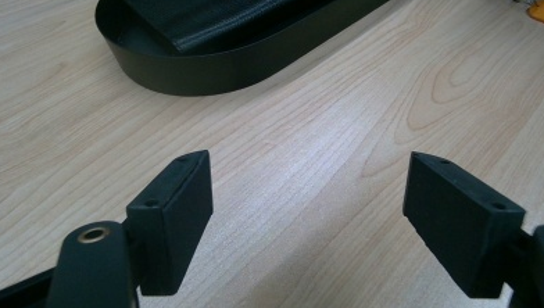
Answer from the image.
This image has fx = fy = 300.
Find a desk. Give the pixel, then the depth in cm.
333,147, 17 centimetres
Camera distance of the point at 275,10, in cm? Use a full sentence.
From where the picture was taken, the point at 275,10 is about 23 centimetres away.
